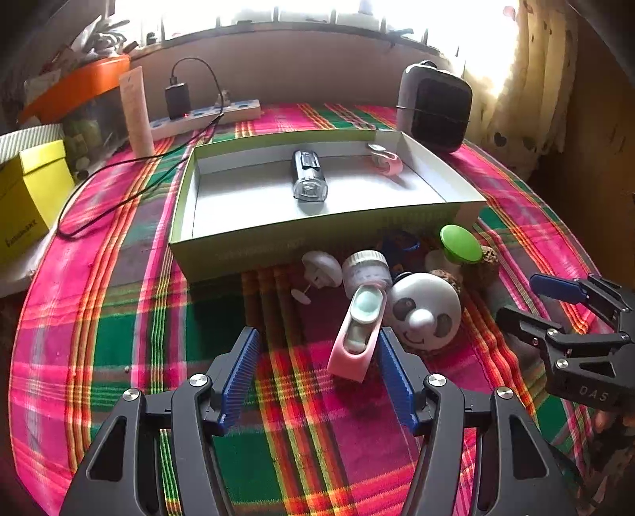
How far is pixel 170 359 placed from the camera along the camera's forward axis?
11.1cm

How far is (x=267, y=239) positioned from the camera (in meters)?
0.133

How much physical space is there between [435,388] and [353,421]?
0.050 meters

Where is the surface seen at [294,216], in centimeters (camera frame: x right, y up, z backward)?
(-1.8, 4.1, -18.6)

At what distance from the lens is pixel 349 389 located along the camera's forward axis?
0.361 feet

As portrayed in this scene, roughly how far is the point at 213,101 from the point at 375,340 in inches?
24.22

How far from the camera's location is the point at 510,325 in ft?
0.406

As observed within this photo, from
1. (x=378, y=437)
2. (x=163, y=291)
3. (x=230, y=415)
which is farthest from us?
(x=163, y=291)

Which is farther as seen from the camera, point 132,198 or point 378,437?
point 132,198

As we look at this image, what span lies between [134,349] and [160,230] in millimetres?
105

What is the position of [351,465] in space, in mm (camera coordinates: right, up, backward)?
(15, -90, -85)

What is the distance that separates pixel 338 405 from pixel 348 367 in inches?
0.86

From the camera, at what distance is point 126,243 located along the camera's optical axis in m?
0.162

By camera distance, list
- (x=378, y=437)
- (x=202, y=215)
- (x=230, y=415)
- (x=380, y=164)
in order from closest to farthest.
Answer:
(x=230, y=415)
(x=378, y=437)
(x=202, y=215)
(x=380, y=164)

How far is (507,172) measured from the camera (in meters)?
0.335

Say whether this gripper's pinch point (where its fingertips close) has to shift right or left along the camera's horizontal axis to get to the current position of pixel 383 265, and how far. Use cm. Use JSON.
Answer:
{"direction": "right", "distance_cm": 3.6}

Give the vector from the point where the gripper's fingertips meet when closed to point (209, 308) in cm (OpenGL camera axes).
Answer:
(-6.3, 1.2, -0.3)

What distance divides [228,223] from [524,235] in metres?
0.308

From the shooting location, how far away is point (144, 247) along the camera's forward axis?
16.0 centimetres

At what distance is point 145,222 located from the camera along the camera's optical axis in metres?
0.180

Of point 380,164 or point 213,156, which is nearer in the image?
point 213,156

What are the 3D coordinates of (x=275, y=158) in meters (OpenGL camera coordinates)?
(-0.044, 0.117, -0.237)

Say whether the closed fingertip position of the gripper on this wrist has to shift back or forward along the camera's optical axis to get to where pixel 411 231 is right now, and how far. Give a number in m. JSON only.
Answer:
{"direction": "forward", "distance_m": 0.038}

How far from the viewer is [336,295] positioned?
14.4cm

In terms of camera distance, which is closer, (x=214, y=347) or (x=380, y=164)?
(x=214, y=347)

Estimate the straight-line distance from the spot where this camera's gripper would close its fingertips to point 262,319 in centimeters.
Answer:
3.1

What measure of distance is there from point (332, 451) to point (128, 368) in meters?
0.120
